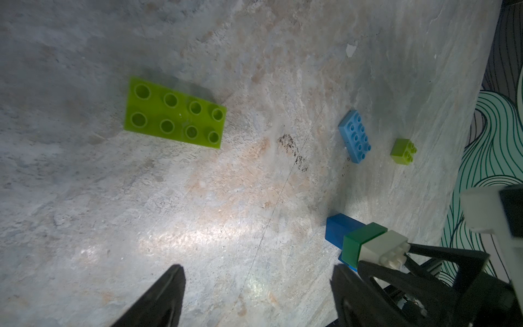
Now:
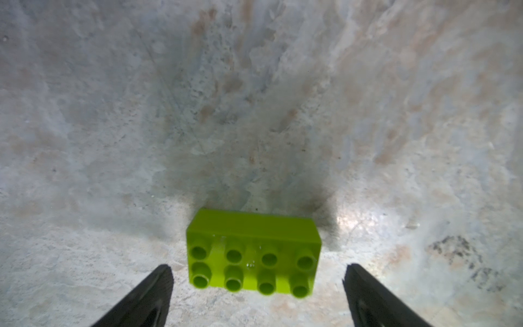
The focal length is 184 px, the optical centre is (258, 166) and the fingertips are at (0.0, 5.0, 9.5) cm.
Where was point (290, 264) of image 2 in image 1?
[208, 115]
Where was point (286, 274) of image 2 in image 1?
[204, 128]
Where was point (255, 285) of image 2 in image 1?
[183, 132]
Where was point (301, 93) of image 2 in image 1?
[216, 24]
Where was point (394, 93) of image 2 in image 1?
[259, 44]
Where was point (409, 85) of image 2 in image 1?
[264, 43]
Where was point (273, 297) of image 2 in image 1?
[189, 176]
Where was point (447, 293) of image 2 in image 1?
[287, 172]
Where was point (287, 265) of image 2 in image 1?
[207, 116]
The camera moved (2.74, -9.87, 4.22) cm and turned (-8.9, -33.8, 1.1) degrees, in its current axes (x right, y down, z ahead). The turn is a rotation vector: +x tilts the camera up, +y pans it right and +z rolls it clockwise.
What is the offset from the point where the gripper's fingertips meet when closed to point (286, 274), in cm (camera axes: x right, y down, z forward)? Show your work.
Same point in image 1: (204, 128)
Lens distortion: small
With the camera's turn undone = (204, 128) rotated by (8.9, 33.8, -1.1) degrees = (315, 96)
Shift in y = 96 - 274 = -178 px
Pixels from centre = 96 - 166 = -70 px
Depth = (focal length * move down - pixels from centre * move ahead) / shift = (184 * (-9.87) - (-70) * 4.22) / (-178) = (-1816.08 - (-295.4)) / (-178) = -1520.68 / (-178) = 8.5 cm
Right of the camera: about 1.3 cm
Down from the camera: about 4.7 cm
Offset = (right, down, depth) - fingertips = (1.3, 4.7, 8.5) - (0.0, 5.0, 9.5) = (1.3, -0.3, -1.0) cm
If I closed now, would that point be between the fingertips? yes
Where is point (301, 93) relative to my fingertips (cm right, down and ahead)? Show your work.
Same point in image 1: (216, 24)
Lens distortion: small, but non-square pixels can throw off triangulation
Estimated depth: about 8.3 cm
Right of the camera: about 2.0 cm
Down from the camera: about -3.1 cm
Offset = (right, down, depth) - fingertips = (2.0, -3.1, 8.3) - (0.0, 5.0, 9.5) = (2.0, -8.1, -1.2) cm
If I closed now, would that point be between the fingertips? no
